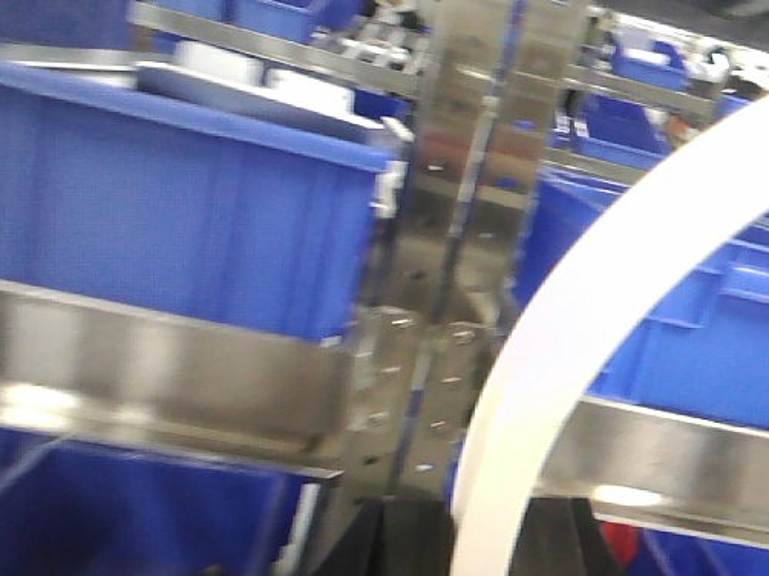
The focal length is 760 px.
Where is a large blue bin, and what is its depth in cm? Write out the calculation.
Location: (134, 198)
Edges: (149, 306), (191, 104)
Apparent size = √((191 - 149)² + (306 - 104)²) = 206 px
Real size ≈ 14.1 cm
Distance from the camera = focal length · real size / apparent size = 760 · 14.1 / 206 = 52.0 cm
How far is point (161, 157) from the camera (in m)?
0.516
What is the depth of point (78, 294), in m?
0.542
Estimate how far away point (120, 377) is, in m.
0.572
